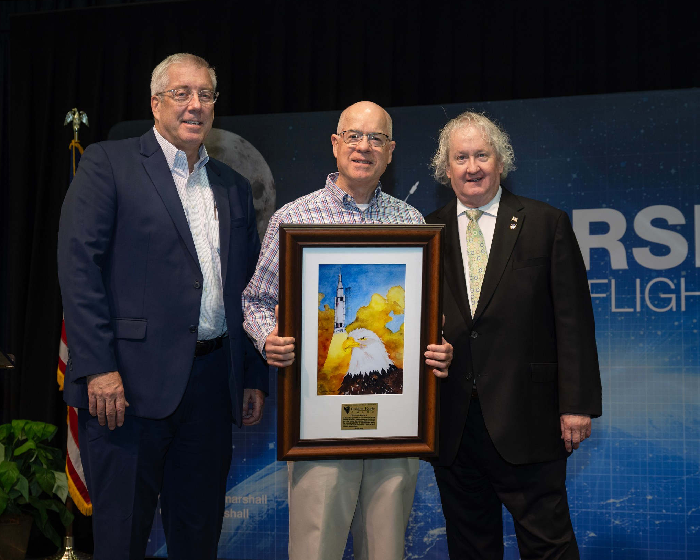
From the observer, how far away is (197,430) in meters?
2.10

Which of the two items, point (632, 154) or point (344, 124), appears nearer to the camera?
point (344, 124)

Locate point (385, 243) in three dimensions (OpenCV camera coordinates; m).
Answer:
(0.11, -0.11, 1.82)

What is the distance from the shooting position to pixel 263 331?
1.94 m

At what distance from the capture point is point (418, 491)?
11.0 feet

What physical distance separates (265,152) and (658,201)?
86.7 inches

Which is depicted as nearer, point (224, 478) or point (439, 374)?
point (439, 374)

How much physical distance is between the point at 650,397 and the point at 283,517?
2.12m

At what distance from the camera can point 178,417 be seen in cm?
208

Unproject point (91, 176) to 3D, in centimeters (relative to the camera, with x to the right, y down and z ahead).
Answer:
(-88, -35, 202)

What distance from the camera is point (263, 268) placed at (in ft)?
6.70

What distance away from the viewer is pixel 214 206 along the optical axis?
2.22 m

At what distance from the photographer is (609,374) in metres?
3.19

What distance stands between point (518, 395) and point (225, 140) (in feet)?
7.68

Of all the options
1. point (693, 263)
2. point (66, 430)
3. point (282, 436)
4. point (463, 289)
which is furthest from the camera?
point (66, 430)

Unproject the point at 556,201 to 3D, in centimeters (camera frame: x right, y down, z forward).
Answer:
(114, -43, 328)

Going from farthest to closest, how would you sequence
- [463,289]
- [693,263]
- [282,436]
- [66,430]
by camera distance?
[66,430] > [693,263] > [463,289] > [282,436]

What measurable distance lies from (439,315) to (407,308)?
0.10 meters

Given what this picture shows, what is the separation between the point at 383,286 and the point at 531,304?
60 cm

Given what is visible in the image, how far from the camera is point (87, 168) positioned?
204 centimetres

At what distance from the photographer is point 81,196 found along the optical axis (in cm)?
199

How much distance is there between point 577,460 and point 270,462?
170 centimetres
